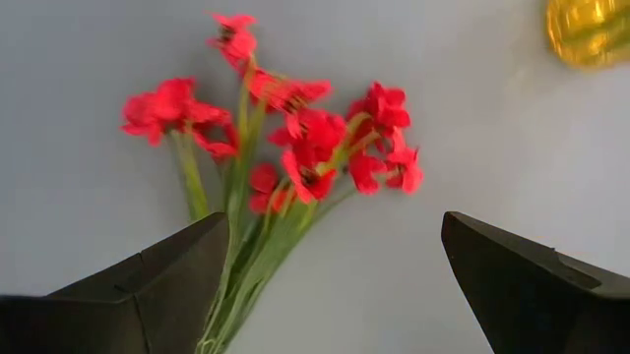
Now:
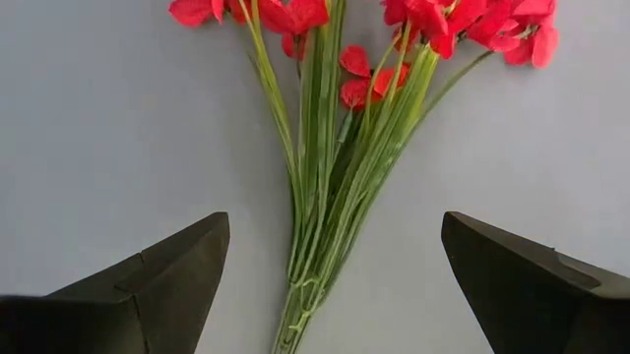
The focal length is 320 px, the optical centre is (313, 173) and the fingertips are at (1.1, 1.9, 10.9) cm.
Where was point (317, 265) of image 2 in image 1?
[217, 328]
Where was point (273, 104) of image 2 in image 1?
[194, 204]
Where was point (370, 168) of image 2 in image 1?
[266, 260]
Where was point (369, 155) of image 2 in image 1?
[265, 252]
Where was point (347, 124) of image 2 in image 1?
[250, 228]
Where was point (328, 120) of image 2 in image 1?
[234, 226]
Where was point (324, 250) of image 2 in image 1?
[223, 319]
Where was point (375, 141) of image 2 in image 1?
[270, 242]
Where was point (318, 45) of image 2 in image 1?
[232, 170]
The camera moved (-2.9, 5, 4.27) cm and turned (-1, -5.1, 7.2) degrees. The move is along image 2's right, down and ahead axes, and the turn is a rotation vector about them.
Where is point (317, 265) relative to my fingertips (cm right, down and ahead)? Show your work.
In image 1: (217, 328)
Lens distortion: small
With the camera's turn undone = (217, 328) rotated by (1, 5.1, -7.2) degrees = (267, 327)
Shift in y = 327 - 265 = 62 px
Pixels from centre = 327 - 173 = 154 px
Depth = (focal length · move down - pixels from centre · move ahead) / shift = (320 · 5 - 154 · 4.27) / 62 = (1600 - 657.58) / 62 = 942.42 / 62 = 15.2 cm
Right of the camera = (x - centre x) · depth / focal length = (317 - 313) · 15.2 / 320 = 0.2 cm
Down from the camera = (y - centre y) · depth / focal length = (265 - 173) · 15.2 / 320 = 4.4 cm
From the fingertips = (right, down, depth) - fingertips = (0.2, 4.4, 15.2) - (1.1, 1.9, 10.9) = (-0.9, 2.5, 4.3) cm
Would the fingertips close on that exact spot? no
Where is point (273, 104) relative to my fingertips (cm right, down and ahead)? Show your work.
In image 1: (194, 204)
Lens distortion: small
With the camera's turn undone = (194, 204) rotated by (1, 5.1, -7.2) degrees = (230, 210)
Shift in y = 210 - 104 = 106 px
Pixels from centre = 210 - 173 = 37 px
Depth = (focal length · move down - pixels from centre · move ahead) / shift = (320 · 5 - 37 · 4.27) / 106 = (1600 - 157.99) / 106 = 1442.01 / 106 = 13.6 cm
Right of the camera = (x - centre x) · depth / focal length = (273 - 313) · 13.6 / 320 = -1.7 cm
Down from the camera = (y - centre y) · depth / focal length = (104 - 173) · 13.6 / 320 = -2.9 cm
From the fingertips = (right, down, depth) - fingertips = (-1.7, -2.9, 13.6) - (1.1, 1.9, 10.9) = (-2.8, -4.8, 2.7) cm
Would the fingertips close on that exact spot? no
